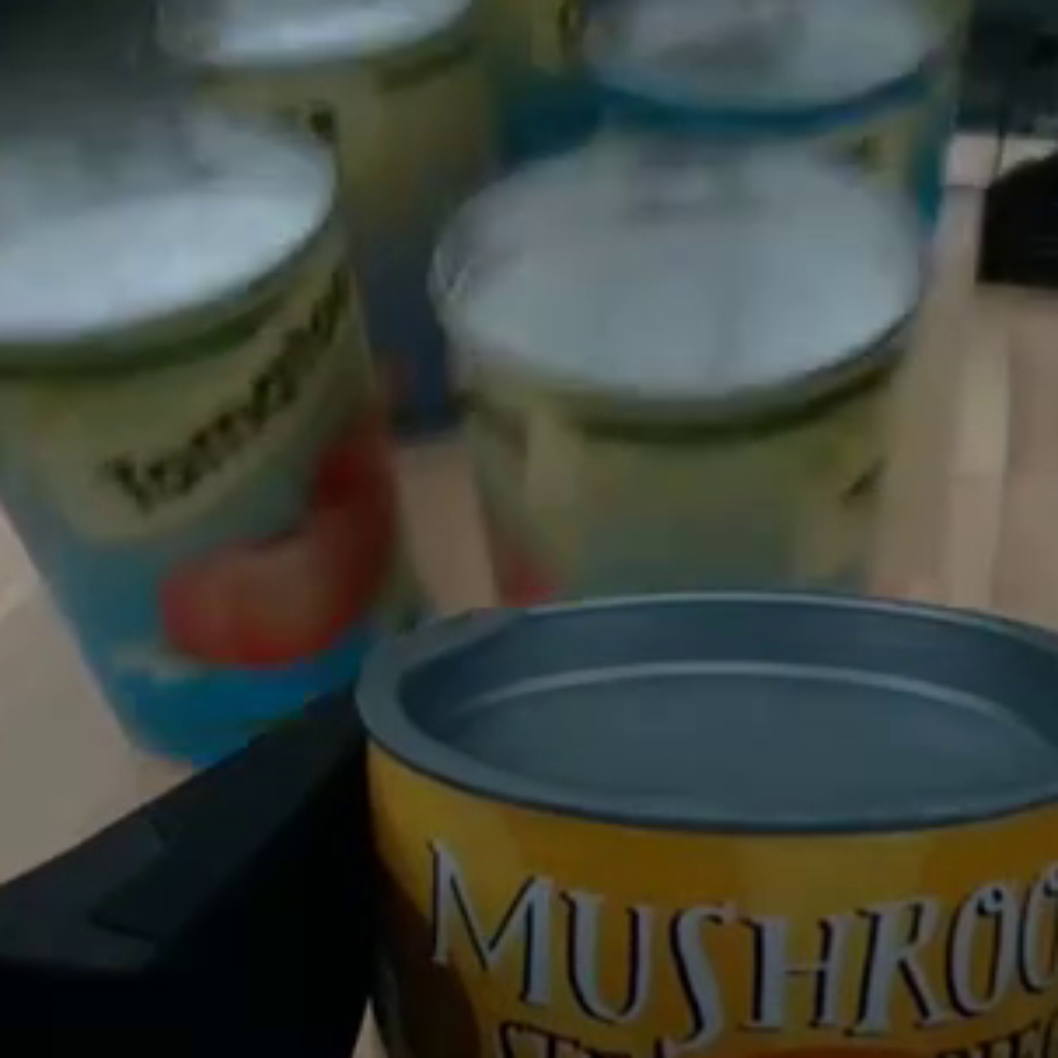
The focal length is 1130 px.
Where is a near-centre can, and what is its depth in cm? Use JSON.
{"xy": [682, 281], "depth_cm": 15.8}
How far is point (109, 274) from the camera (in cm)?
17.1
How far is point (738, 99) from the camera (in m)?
0.20
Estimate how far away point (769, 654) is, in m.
0.12
